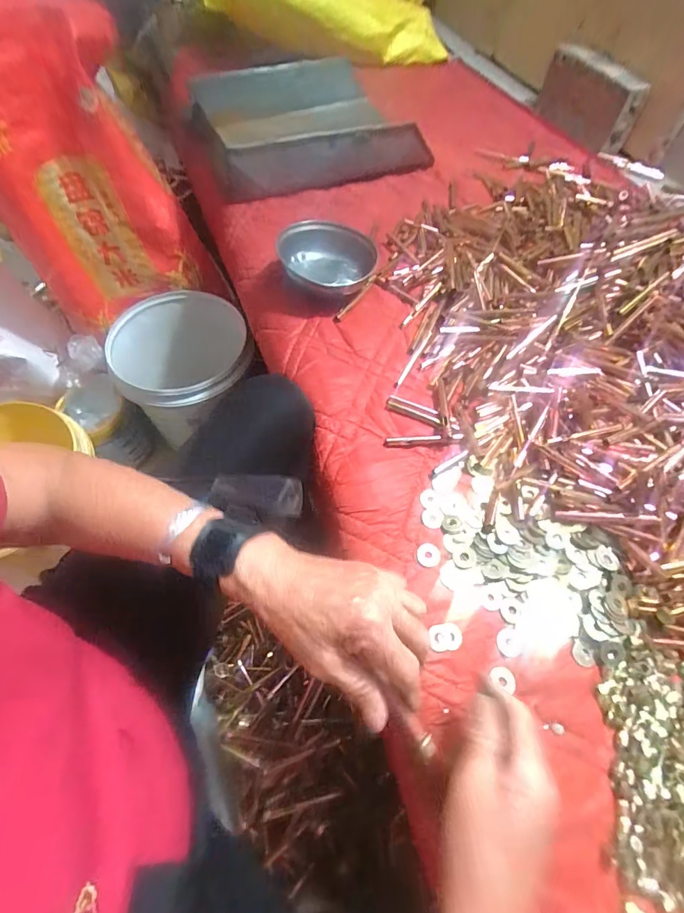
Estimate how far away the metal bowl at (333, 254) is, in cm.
58.5
